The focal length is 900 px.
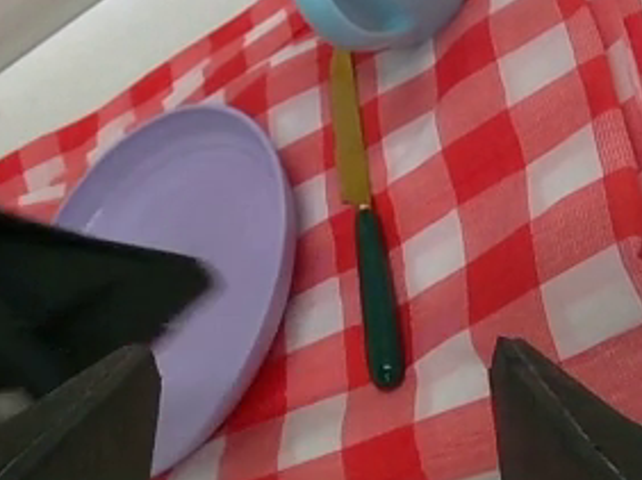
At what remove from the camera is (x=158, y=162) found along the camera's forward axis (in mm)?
492

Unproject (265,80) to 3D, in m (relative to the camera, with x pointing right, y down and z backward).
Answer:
(-0.029, -0.083, -0.471)

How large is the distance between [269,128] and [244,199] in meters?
0.040

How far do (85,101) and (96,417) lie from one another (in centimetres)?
52.0

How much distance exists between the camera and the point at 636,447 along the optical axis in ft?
0.310

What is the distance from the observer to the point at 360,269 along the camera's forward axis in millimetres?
367

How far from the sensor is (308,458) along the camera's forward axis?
0.345m

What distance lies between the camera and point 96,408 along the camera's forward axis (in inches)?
4.56

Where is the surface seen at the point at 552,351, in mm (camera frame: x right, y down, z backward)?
(75, 36, -288)

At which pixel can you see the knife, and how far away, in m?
(372, 271), 0.363 m

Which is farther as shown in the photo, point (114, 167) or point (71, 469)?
point (114, 167)

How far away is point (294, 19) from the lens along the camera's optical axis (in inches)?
18.92

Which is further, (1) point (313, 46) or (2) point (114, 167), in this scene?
(2) point (114, 167)

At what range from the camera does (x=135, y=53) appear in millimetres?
588

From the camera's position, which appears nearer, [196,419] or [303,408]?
[303,408]

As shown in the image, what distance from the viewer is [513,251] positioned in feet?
1.037

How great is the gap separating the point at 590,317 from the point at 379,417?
9.1 cm

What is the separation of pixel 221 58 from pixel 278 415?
0.742ft
